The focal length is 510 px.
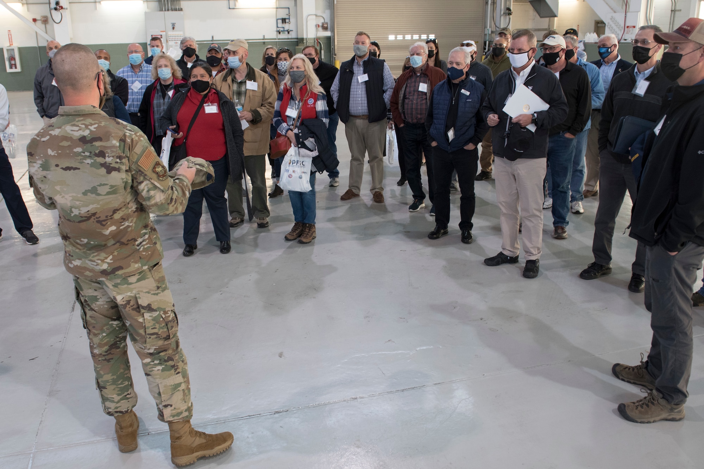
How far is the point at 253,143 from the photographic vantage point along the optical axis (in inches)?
192

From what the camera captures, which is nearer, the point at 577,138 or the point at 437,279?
the point at 437,279

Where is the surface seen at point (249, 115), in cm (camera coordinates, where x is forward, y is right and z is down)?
(471, -94, -110)

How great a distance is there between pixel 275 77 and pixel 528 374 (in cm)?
486

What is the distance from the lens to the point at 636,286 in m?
3.54

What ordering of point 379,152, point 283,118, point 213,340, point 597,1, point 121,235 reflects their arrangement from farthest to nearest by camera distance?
point 597,1 > point 379,152 > point 283,118 > point 213,340 > point 121,235

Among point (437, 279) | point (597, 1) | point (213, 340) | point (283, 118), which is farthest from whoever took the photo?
point (597, 1)

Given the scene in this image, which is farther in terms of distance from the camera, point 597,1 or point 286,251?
point 597,1

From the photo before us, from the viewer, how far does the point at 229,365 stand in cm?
281

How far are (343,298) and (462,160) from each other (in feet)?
5.54

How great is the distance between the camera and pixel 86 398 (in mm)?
2572

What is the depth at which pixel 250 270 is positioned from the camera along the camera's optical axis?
4090 millimetres

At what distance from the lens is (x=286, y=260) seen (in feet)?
14.0

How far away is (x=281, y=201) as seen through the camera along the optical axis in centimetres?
597

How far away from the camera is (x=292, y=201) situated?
15.3 ft

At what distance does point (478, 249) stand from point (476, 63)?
214cm

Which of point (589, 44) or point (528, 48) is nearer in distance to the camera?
point (528, 48)

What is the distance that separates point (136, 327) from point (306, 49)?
16.1ft

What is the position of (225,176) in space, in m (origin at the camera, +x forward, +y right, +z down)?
(4.39, -1.09, -0.50)

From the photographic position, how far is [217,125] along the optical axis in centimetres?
416

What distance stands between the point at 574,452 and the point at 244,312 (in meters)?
2.12

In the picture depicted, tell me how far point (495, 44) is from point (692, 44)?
4.41m

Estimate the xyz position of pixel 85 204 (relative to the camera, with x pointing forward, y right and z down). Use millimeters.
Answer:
(1796, -938, -104)
